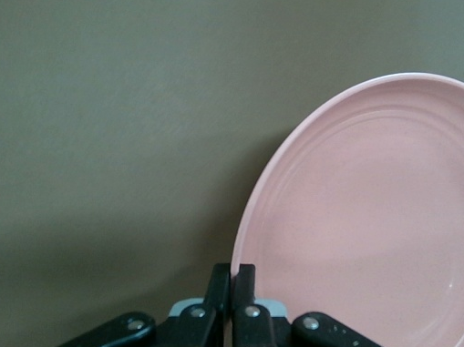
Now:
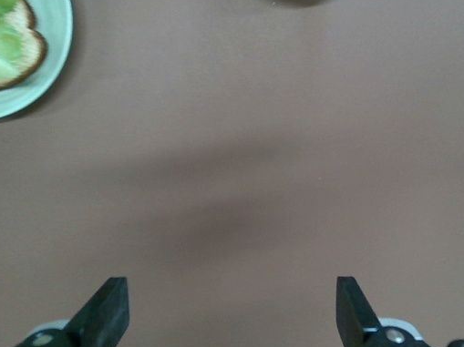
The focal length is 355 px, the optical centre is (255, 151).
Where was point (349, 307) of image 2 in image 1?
on the gripper
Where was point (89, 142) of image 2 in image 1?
[68, 60]
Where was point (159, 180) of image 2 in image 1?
[203, 151]
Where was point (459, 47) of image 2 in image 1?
out of view
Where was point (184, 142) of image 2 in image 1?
[251, 83]
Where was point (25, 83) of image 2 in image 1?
out of view
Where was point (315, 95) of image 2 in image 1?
[429, 39]
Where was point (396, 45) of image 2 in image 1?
out of view
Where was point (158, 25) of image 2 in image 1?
out of view
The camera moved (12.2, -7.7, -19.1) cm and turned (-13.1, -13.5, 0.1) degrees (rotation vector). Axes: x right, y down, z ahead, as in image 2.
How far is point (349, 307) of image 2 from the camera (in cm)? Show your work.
Same point in image 1: it moves with the camera, so can't triangulate
Depth ≈ 12.6 cm
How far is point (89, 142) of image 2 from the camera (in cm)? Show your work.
Same point in image 1: (68, 60)
Lens distortion: small
Corrected for the turn = (68, 60) rotated by (13.1, 13.5, -0.1) degrees = (154, -20)
Shift in y = -20 − 142 = -162 px
Pixels from centre = -20 − 151 = -171 px
Depth = (focal length × move down − pixels from centre × move ahead) / shift = (355 × (-7.7) − (-171) × (-19.1)) / (-162) = (-2733.5 − 3266.1) / (-162) = -5999.6 / (-162) = 37.0 cm
